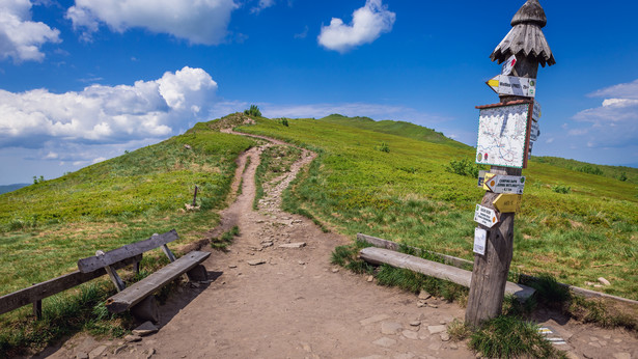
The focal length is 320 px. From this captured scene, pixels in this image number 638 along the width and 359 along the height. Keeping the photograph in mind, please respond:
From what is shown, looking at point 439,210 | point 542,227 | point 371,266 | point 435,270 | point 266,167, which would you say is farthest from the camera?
point 266,167

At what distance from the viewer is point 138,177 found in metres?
30.0

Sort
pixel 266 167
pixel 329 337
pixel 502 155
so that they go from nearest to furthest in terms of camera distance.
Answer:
pixel 502 155 → pixel 329 337 → pixel 266 167

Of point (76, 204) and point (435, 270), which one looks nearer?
point (435, 270)

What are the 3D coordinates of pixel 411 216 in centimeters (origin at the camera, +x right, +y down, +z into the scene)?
(447, 178, 1548)

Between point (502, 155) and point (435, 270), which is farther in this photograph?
point (435, 270)

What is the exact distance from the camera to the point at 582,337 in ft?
18.5

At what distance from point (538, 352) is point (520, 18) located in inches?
209

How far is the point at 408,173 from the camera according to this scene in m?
31.8

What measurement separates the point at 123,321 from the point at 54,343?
43.2 inches

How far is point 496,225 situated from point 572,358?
2256 millimetres

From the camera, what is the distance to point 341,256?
10539 mm

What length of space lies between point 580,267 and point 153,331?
35.6ft

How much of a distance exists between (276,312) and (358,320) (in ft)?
6.35

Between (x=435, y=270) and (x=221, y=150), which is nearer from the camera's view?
(x=435, y=270)

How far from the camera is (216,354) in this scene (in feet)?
19.1

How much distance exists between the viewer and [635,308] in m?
5.80

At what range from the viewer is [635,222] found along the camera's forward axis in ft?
45.5

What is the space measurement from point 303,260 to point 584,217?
43.4ft

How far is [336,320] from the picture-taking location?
22.9 ft

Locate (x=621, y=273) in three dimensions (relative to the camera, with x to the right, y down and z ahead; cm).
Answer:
(761, 236, 803)

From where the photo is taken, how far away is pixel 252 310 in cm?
766

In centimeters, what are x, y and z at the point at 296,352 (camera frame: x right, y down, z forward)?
(-41, 312, 578)
